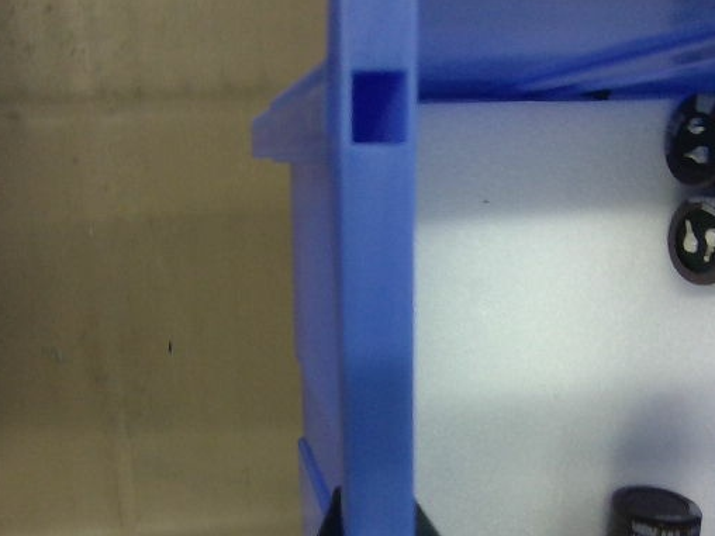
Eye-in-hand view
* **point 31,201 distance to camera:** 32 centimeters
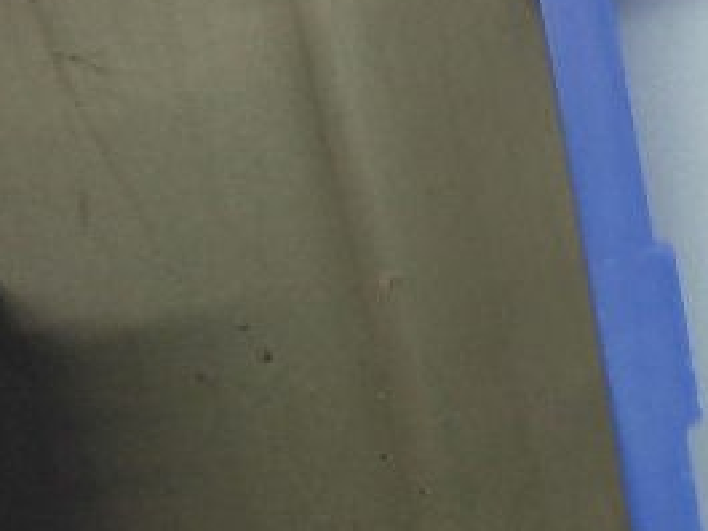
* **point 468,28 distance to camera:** 33 centimeters
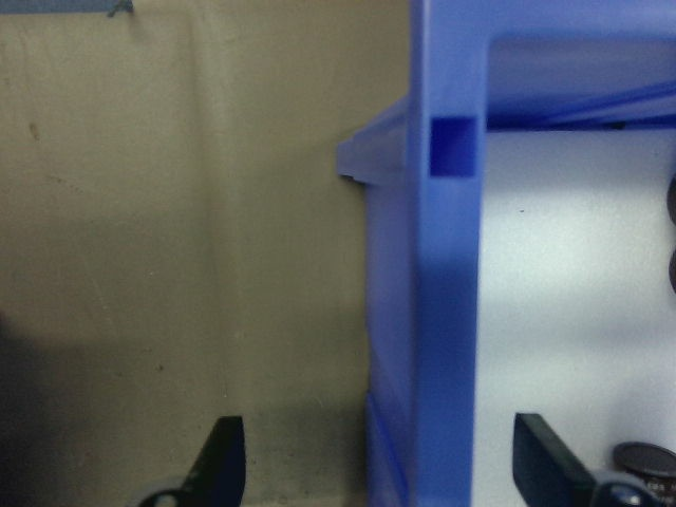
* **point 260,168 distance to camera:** 21 centimeters
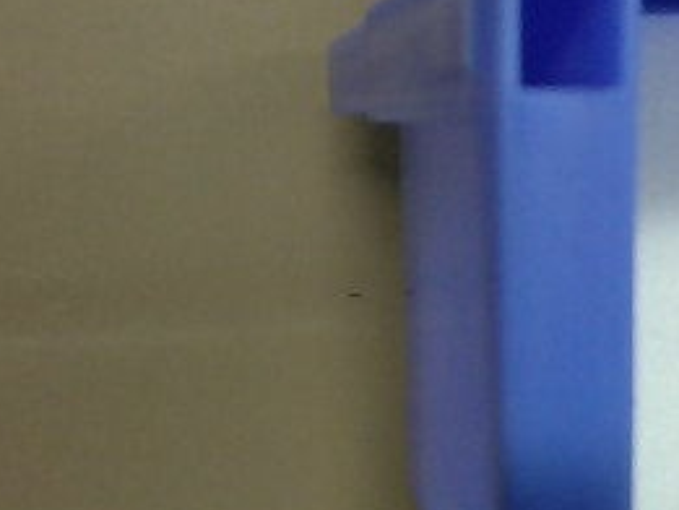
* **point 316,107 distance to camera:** 24 centimeters
